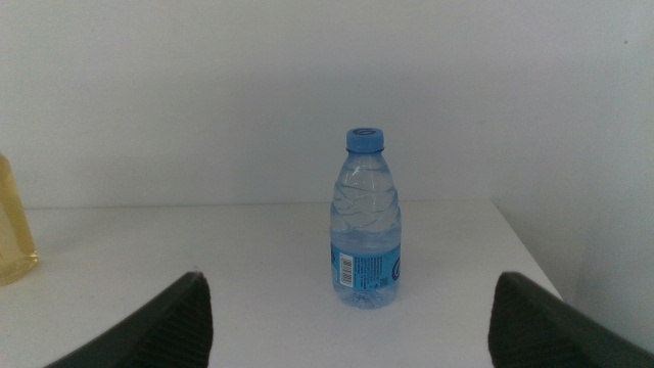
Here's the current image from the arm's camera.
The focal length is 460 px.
Could you tell me how long the bottle @ (366, 223) is in the real world? Roughly is fine. Say it as you would aloud.

Sixteen centimetres.

From the camera, how far is the bottle @ (366, 223)? Roughly is fine. Say it as you would aloud.

Thirty-nine centimetres.

How much is the width of the bottle @ (366, 223)? Roughly is fine. Say it as you would aloud.

Six centimetres.

